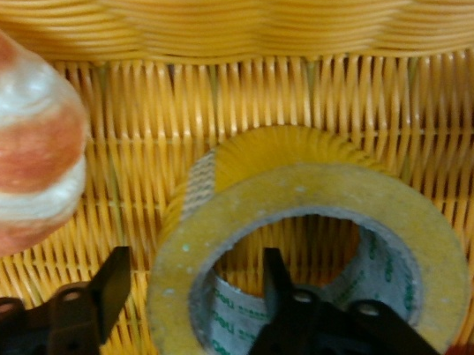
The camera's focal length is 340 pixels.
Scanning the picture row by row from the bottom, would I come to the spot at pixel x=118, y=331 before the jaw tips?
yes
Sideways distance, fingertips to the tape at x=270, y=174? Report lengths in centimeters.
right by 2.7 cm
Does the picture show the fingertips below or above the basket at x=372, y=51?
below
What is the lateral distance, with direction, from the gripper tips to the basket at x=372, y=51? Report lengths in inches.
right by 2.9 in
